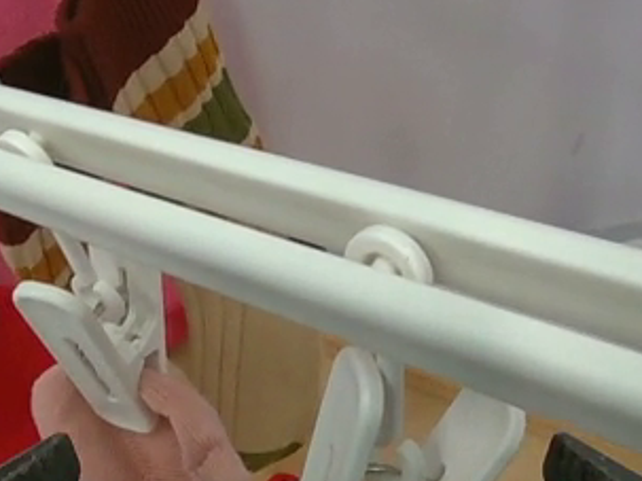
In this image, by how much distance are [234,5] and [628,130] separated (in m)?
0.325

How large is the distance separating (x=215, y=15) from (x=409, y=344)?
0.468 m

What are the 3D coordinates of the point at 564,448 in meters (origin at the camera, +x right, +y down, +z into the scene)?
(0.040, 0.034, 0.134)

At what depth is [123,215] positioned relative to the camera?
147 millimetres

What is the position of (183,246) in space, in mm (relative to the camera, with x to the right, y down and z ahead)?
(-23, 1, 140)

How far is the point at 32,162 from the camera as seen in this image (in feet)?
0.528

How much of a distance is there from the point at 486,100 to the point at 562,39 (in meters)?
0.067

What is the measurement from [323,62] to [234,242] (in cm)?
46.9

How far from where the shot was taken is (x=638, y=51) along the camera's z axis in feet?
2.031

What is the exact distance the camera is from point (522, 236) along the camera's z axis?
0.388ft

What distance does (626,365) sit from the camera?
0.107 meters

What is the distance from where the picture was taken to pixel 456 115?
0.633 m

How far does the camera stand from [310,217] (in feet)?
0.447

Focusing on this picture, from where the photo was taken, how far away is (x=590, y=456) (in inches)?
4.93

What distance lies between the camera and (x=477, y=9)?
0.579 meters

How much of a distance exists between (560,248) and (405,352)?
0.027 metres

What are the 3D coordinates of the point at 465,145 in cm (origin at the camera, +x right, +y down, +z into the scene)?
(11.1, -7.2, 65.3)

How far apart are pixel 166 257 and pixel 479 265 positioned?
54mm
